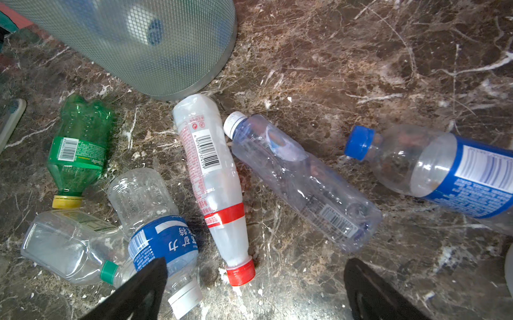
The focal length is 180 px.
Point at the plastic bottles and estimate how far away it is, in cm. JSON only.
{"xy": [306, 182], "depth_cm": 16.6}
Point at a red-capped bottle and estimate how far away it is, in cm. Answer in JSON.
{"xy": [213, 180], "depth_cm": 19.0}
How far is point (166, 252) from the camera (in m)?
0.18
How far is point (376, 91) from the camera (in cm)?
21.9
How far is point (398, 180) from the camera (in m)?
0.16
